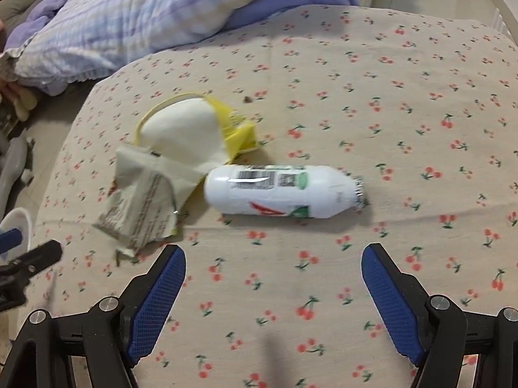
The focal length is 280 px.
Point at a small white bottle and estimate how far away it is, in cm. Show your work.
Position in the image: (266, 191)
Edges: (204, 190), (363, 192)
Span in pixels = √((363 - 204)² + (192 - 190)²) = 159 px
Real span ≈ 11.8 cm
Depth = focal length × real span / span in pixels = 280 × 11.8 / 159 = 20.8 cm
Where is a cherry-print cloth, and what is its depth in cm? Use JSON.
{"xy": [487, 203], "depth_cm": 18.3}
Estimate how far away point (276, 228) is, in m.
0.213
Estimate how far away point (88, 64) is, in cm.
58.4
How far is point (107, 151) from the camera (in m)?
0.314
